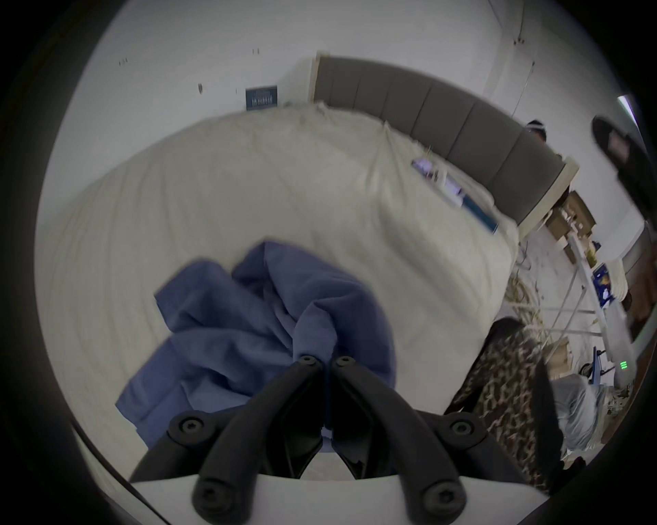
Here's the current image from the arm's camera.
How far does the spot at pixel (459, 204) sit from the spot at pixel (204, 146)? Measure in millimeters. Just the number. 739
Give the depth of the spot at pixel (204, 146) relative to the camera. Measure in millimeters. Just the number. 428
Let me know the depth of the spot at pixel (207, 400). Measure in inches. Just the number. 5.5
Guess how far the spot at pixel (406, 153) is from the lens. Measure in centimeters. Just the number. 51.2
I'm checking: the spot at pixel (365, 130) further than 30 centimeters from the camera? Yes.
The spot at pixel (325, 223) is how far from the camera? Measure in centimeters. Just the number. 31.5
